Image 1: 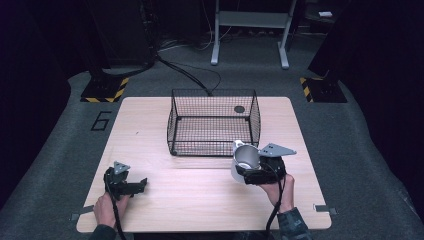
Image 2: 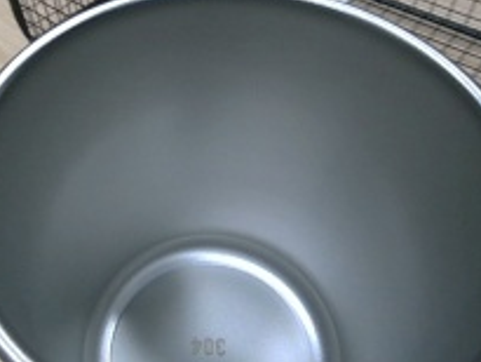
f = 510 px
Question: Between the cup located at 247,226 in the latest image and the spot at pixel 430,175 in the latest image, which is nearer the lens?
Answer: It looks like the spot at pixel 430,175 in the latest image is nearer.

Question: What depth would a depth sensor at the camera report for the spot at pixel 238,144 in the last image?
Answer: That's 10.8 cm.

